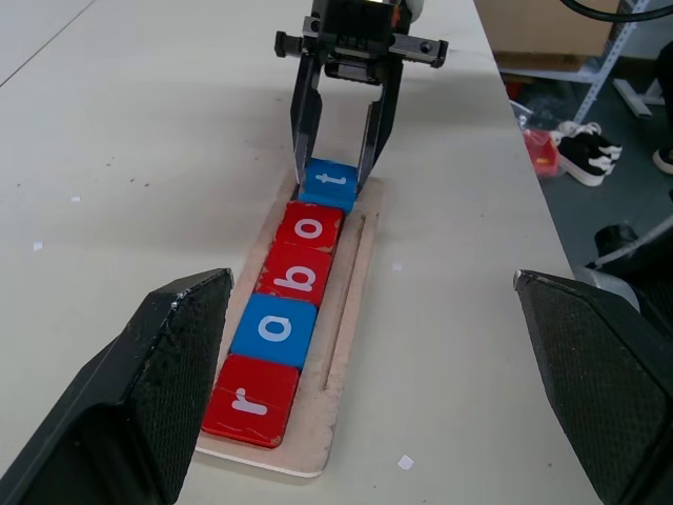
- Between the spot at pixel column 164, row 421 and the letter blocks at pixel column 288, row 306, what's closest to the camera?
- the spot at pixel column 164, row 421
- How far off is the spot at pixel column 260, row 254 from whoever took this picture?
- approx. 8.5 inches
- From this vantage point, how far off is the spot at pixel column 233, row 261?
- approx. 8.6 inches
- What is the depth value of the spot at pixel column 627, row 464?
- approx. 2.5 inches
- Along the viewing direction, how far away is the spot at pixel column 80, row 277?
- approx. 8.2 inches
